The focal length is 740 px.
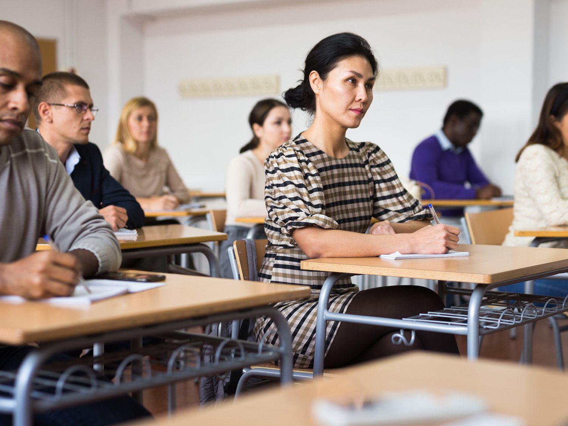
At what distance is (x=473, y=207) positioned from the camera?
5.40 meters

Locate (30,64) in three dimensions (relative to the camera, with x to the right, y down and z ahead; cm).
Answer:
(-50, -29, 147)

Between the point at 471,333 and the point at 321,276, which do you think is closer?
the point at 471,333

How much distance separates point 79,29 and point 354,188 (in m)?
5.87

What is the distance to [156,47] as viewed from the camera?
7.84 meters

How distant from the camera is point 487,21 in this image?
19.1 feet

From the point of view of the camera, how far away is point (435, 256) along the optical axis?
79.9 inches

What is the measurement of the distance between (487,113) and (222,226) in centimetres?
297

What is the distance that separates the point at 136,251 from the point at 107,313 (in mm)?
1264

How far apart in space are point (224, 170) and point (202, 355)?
6.13 meters

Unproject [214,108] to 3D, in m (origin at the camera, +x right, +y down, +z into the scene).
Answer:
(-0.71, -1.06, 7.49)

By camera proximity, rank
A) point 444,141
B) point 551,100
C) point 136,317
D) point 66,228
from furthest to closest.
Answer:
1. point 444,141
2. point 551,100
3. point 66,228
4. point 136,317

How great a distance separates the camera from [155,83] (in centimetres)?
787

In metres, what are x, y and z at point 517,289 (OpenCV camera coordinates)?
(0.95, 0.31, 2.99)

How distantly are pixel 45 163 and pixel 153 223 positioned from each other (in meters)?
2.66

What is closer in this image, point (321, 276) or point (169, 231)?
point (321, 276)

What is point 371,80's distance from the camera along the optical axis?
235 cm

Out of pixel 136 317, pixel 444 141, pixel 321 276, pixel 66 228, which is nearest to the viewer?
pixel 136 317

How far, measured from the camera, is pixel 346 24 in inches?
264

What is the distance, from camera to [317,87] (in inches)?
93.6

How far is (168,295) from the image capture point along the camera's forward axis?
1.35 meters

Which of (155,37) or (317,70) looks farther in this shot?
(155,37)

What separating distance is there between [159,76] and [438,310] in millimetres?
6307
